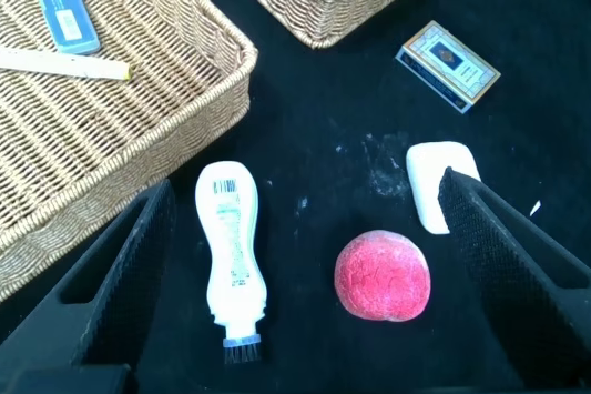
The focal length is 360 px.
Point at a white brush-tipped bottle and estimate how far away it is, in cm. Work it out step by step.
Position in the image: (226, 192)
Opposite edges: (222, 162), (245, 361)
Span in the image = sqrt((245 - 222)**2 + (361 - 162)**2) = 200 px
True span ~ 14.6 cm
Depth = focal length * true span / span in the image = 360 * 14.6 / 200 = 26.3 cm
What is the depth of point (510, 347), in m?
0.087
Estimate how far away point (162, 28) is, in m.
0.355
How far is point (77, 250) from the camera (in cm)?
27.7
